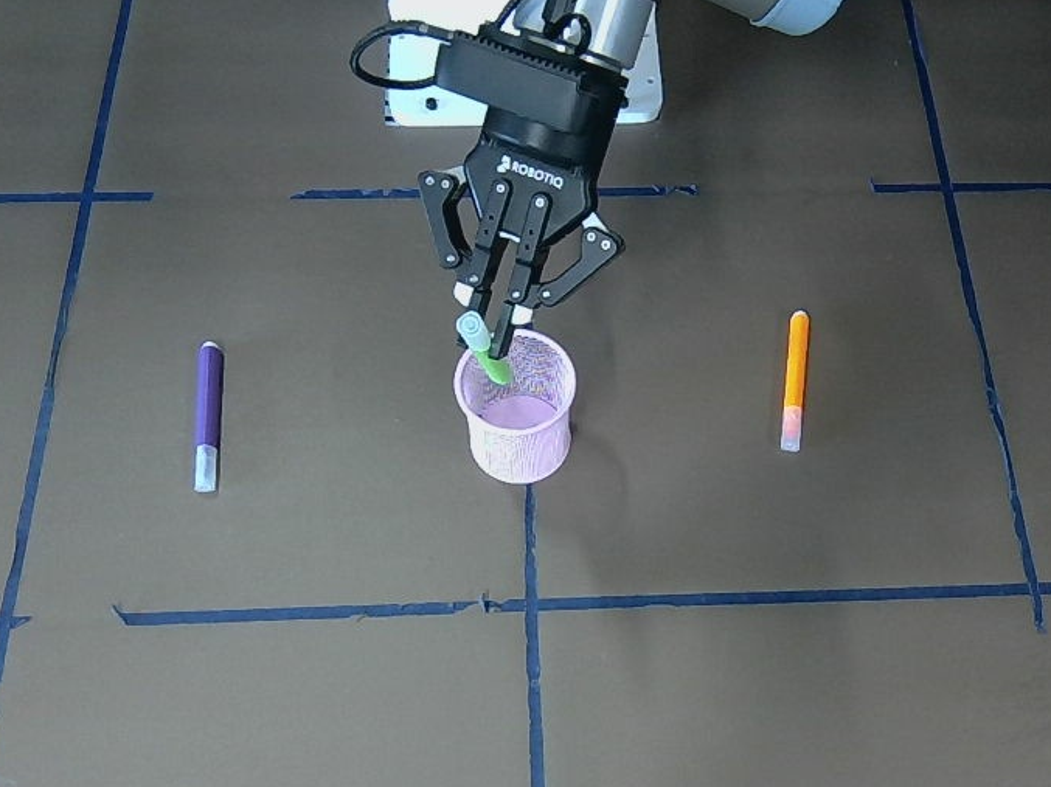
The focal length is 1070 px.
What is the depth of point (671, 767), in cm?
78.9
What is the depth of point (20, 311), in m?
0.920
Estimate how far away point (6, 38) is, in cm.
104.2
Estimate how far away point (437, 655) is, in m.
0.813
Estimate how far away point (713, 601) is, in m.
0.841
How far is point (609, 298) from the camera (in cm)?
95.3
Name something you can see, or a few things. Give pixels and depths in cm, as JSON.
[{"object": "orange highlighter pen", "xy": [794, 395], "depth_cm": 91.6}, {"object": "purple highlighter pen", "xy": [210, 356], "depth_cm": 90.2}]
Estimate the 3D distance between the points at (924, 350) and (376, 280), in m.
0.489
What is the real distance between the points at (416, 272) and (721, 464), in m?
0.322
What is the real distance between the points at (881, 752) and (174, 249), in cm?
73.3
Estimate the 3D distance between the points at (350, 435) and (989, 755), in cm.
56.2
